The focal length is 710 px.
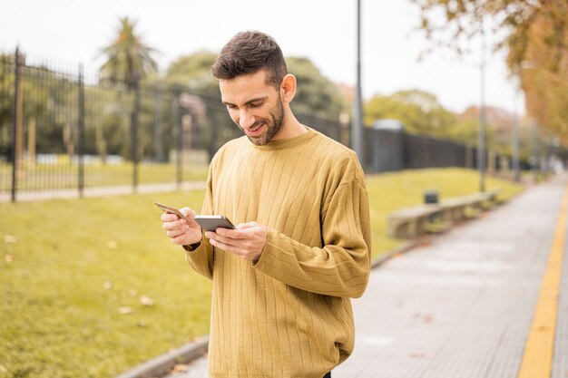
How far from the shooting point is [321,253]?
7.07 feet

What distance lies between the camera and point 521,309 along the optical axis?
812cm

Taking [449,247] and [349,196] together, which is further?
[449,247]

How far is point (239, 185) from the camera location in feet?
7.69

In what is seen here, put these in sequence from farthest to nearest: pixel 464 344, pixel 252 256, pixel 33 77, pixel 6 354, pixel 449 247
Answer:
1. pixel 449 247
2. pixel 33 77
3. pixel 464 344
4. pixel 6 354
5. pixel 252 256

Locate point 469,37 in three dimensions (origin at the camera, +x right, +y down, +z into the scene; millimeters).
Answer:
(2990, -2442, 11469)

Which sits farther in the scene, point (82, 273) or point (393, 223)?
point (393, 223)

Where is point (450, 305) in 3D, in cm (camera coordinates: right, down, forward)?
(199, 139, 849)

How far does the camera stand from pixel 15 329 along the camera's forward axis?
575 cm

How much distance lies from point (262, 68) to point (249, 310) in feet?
2.49

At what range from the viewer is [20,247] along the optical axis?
7.96m

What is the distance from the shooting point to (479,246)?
1465cm

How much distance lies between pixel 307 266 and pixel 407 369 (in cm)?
400

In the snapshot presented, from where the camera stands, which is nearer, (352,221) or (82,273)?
(352,221)

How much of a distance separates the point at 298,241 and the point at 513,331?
5425 millimetres

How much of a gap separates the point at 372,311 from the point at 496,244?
25.1ft

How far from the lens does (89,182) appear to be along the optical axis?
14.7 metres

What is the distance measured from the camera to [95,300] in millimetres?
6879

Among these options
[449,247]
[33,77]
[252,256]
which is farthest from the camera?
[449,247]

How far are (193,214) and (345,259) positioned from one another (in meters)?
0.49

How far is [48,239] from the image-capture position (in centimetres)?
850

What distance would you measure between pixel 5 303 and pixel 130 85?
287 inches

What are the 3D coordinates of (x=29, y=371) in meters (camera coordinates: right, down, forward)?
(-1.84, 1.32, 5.14)
